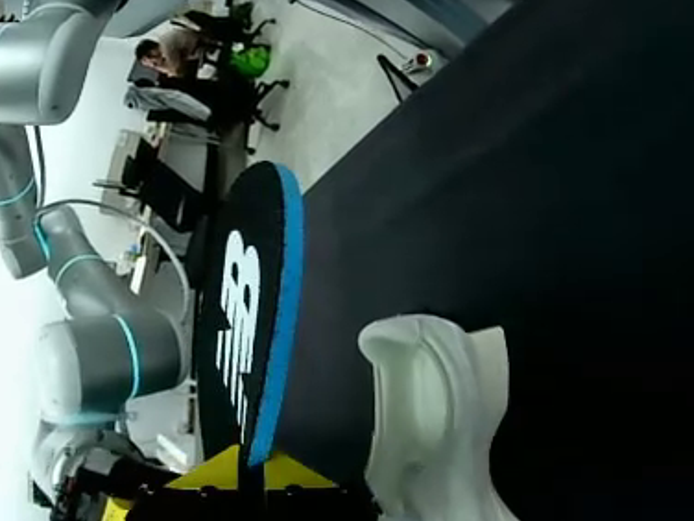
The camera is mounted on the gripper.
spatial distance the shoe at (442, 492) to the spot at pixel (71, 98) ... 48 centimetres
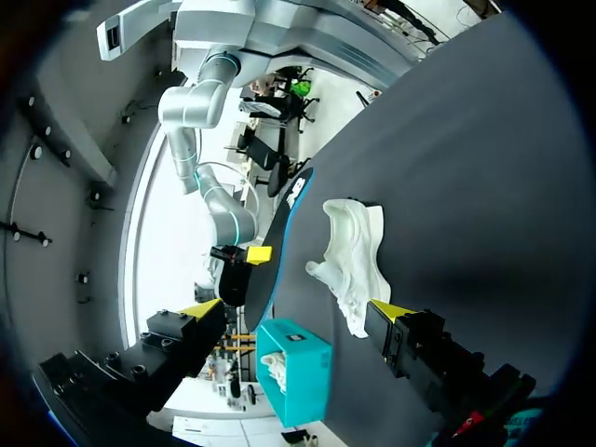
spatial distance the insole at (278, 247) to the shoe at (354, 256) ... 15 centimetres
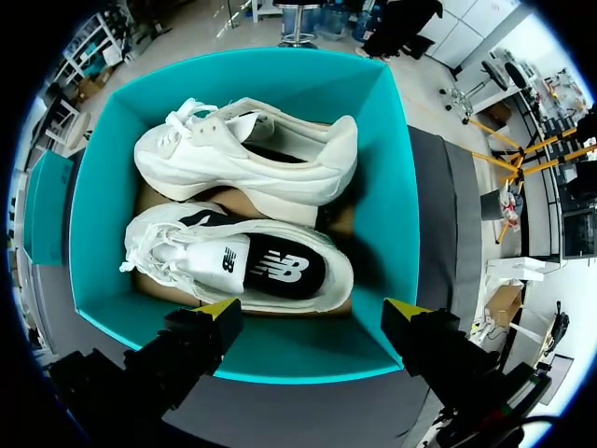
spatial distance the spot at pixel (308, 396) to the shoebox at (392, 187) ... 33 centimetres
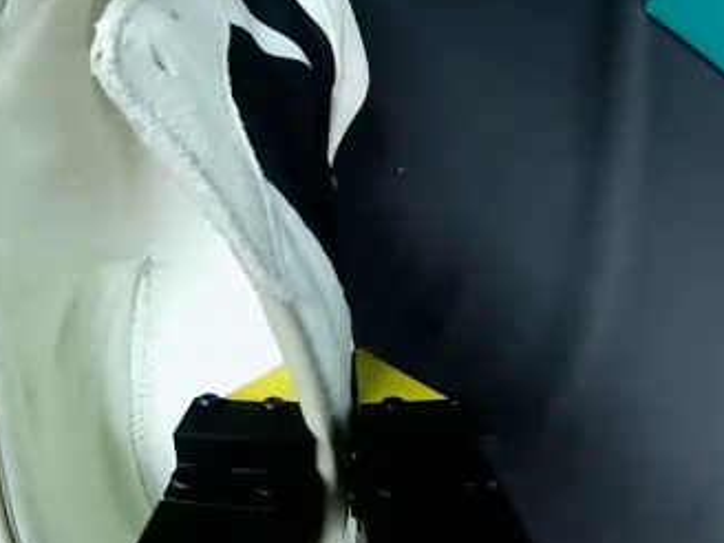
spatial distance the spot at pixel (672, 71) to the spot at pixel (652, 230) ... 10 centimetres
